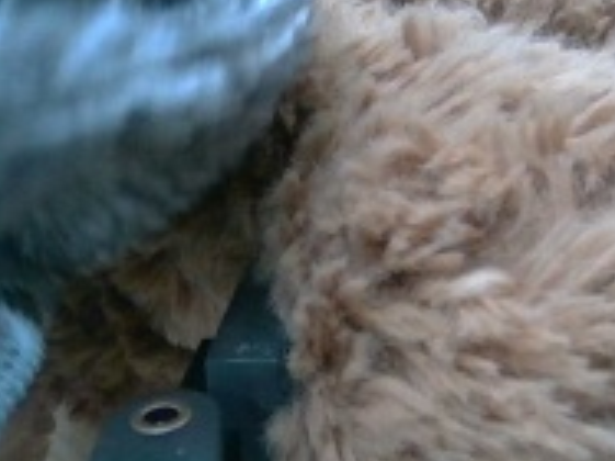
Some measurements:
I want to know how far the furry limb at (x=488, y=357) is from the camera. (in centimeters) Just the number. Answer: 6.3
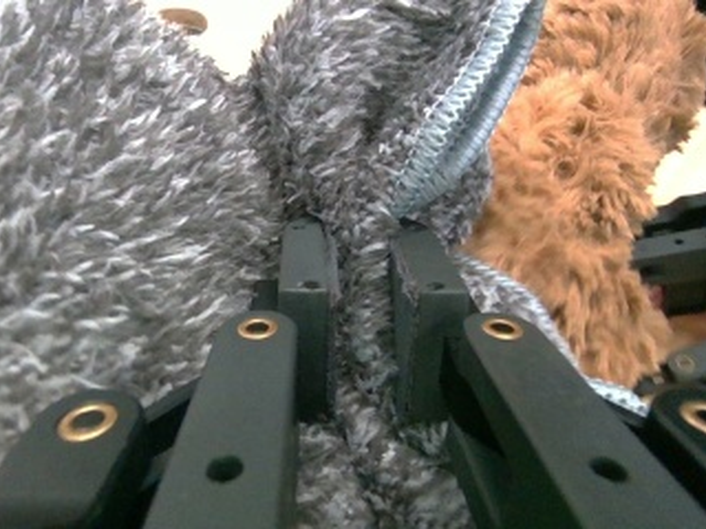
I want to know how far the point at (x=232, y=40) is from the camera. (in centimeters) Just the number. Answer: 35.6
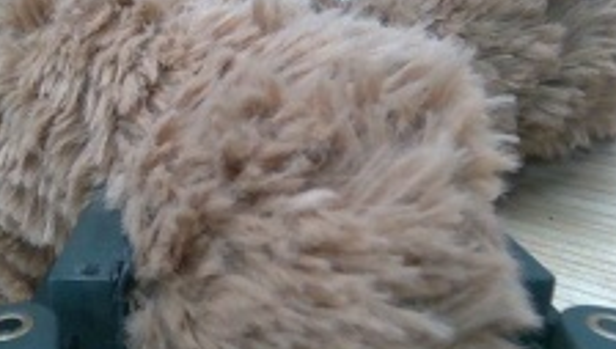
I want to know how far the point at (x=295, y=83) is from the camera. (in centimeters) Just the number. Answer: 8.0
